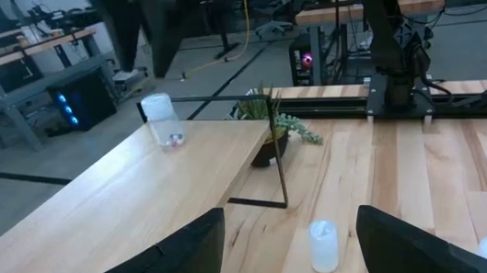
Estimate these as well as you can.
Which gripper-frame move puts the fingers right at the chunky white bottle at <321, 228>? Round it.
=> 6 cm to the right, 12 cm down and 20 cm forward
